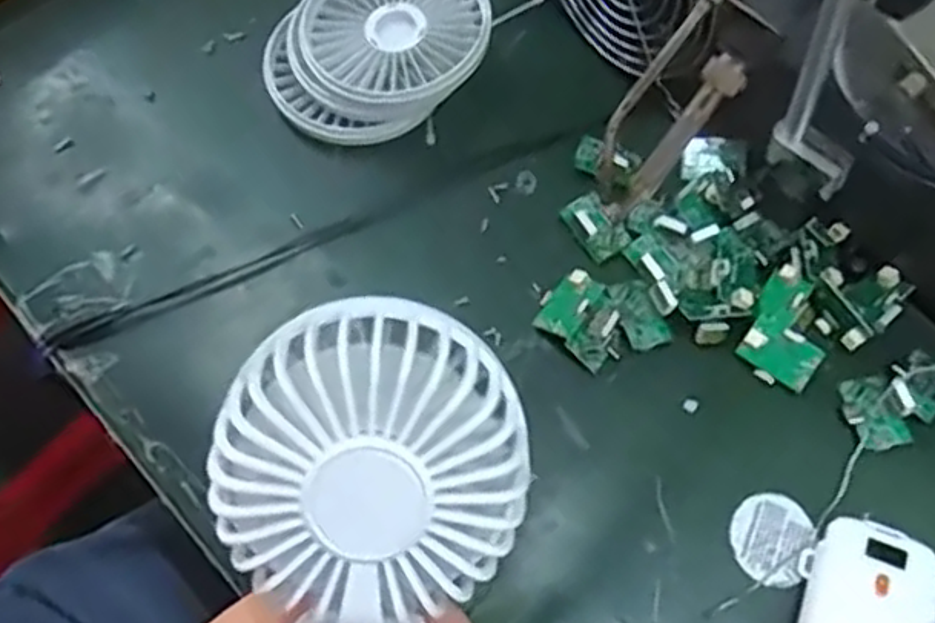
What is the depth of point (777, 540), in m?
0.365
